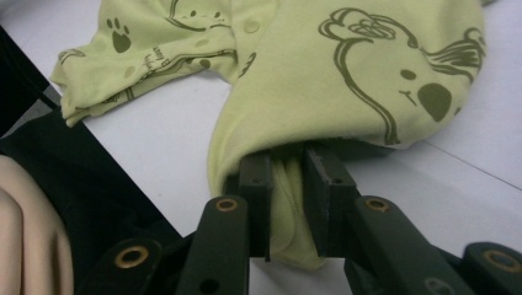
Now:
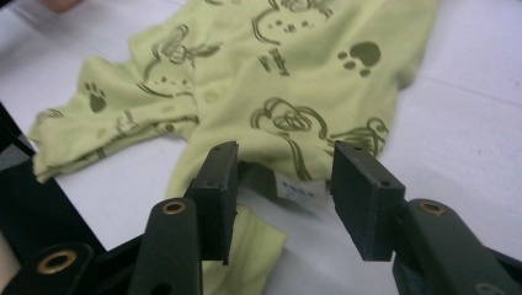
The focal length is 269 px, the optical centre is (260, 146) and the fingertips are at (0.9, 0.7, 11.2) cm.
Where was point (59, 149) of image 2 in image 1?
[86, 89]
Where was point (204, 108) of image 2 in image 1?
[244, 40]
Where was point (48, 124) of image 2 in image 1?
[72, 63]
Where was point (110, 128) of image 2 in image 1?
[138, 65]
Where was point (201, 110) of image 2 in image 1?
[240, 42]
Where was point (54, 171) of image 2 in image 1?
[82, 113]
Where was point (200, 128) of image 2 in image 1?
[240, 66]
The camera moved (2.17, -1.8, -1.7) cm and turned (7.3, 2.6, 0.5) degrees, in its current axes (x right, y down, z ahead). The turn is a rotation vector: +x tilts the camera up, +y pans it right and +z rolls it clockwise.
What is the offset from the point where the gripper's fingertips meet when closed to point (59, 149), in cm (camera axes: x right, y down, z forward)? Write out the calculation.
Match in image 1: (86, 89)
Lens distortion: small
Corrected for the turn = (86, 89) rotated by (-7.3, -2.6, -0.5) degrees = (71, 124)
Parallax in y = 124 - 149 = -25 px
Pixels from centre = 124 - 146 = -22 px
Depth = (focal length · move down - pixels from centre · move ahead) / parallax = (269 · (-1.8) - (-22) · (-1.7)) / (-25) = (-484.2 - 37.4) / (-25) = -521.6 / (-25) = 20.9 cm
Right of the camera ≈ -15.8 cm
Down from the camera ≈ 0.2 cm
From the fingertips = (right, down, depth) - fingertips = (-15.8, 0.2, 20.9) - (0.9, 0.7, 11.2) = (-16.7, -0.5, 9.7) cm
Between the fingers? no
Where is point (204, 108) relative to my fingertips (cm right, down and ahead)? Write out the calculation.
Match in image 1: (244, 40)
Lens distortion: small
Corrected for the turn = (244, 40) rotated by (-7.3, -2.6, -0.5) degrees = (232, 78)
Parallax in y = 78 - 108 = -30 px
Pixels from centre = 78 - 146 = -68 px
Depth = (focal length · move down - pixels from centre · move ahead) / parallax = (269 · (-1.8) - (-68) · (-1.7)) / (-30) = (-484.2 - 115.6) / (-30) = -599.8 / (-30) = 20.0 cm
Right of the camera = (x - centre x) · depth / focal length = (204 - 260) · 20.0 / 269 = -4.2 cm
Down from the camera = (y - centre y) · depth / focal length = (108 - 146) · 20.0 / 269 = -2.8 cm
From the fingertips = (right, down, depth) - fingertips = (-4.2, -2.8, 20.0) - (0.9, 0.7, 11.2) = (-5.1, -3.5, 8.8) cm
Between the fingers? no
